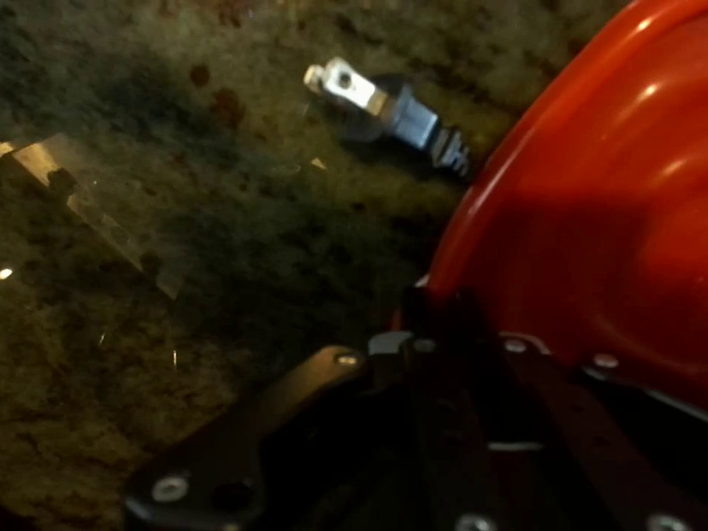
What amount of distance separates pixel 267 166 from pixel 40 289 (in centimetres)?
8.5

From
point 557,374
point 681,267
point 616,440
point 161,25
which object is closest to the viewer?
point 616,440

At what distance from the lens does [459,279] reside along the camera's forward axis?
0.158 m

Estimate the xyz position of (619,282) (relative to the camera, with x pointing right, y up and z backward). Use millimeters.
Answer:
(83, -5, -172)

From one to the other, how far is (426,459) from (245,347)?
114 millimetres

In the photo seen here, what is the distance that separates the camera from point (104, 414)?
0.193m

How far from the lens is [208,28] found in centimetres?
14.4

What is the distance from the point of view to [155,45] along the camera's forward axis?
144 millimetres

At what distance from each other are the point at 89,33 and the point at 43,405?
0.128 m

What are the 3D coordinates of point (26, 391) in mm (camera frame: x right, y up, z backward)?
(-116, -45, -187)

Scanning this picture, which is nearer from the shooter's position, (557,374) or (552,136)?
(557,374)

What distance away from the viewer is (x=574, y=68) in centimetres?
14.3

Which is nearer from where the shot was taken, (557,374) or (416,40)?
(557,374)

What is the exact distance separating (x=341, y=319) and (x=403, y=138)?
0.064 m

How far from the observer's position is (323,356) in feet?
0.399

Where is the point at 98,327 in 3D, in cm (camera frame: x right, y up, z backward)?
(-8.6, -2.1, -17.8)

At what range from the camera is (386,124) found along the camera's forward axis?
0.493 feet

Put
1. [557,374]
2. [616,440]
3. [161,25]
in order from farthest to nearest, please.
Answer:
[161,25], [557,374], [616,440]

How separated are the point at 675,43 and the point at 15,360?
0.222m

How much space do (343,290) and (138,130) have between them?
7.9 centimetres

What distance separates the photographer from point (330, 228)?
170mm

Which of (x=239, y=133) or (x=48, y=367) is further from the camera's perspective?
(x=48, y=367)

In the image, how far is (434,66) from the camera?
0.152m
